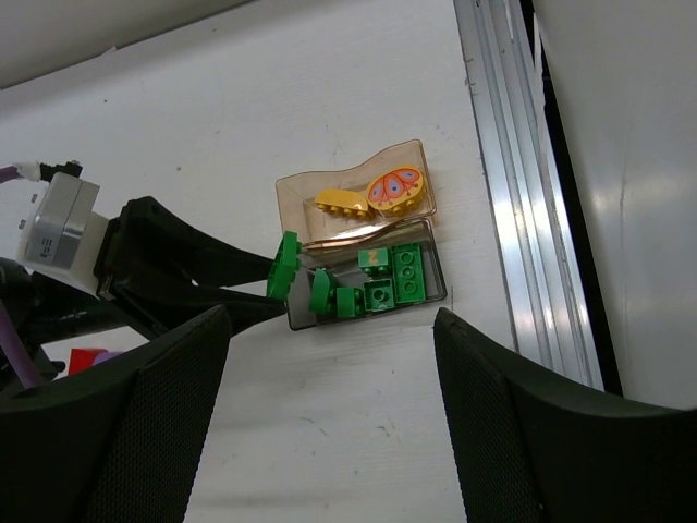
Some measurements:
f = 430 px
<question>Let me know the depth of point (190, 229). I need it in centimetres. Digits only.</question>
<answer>32.8</answer>
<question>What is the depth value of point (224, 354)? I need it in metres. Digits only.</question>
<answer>0.145</answer>
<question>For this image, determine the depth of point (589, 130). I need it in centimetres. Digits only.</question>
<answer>40.7</answer>
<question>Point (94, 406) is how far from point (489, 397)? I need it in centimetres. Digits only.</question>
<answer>7.6</answer>
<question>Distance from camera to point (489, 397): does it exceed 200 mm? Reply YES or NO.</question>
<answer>NO</answer>
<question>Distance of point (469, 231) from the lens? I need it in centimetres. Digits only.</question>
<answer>46.2</answer>
